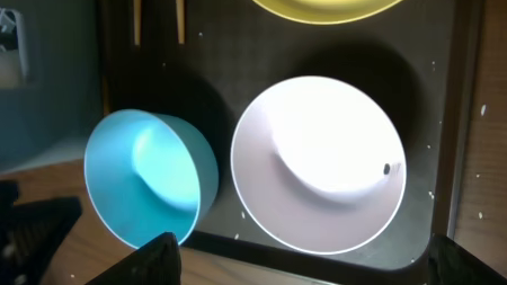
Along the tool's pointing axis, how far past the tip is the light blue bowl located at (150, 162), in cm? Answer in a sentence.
The approach-axis offset between the TCP and the light blue bowl located at (150, 162) is 22.9 cm.
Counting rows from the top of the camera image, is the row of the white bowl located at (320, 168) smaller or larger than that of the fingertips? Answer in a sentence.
The row number is smaller for the white bowl located at (320, 168).
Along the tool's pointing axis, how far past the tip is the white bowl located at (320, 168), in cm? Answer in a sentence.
The approach-axis offset between the TCP and the white bowl located at (320, 168) is 17.7 cm.
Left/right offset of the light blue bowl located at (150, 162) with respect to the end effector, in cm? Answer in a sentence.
To line the gripper up with the light blue bowl located at (150, 162), it needs to move 14.2 cm left.
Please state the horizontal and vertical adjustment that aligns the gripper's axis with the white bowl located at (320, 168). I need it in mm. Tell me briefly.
Shift 16 mm right and 73 mm down.
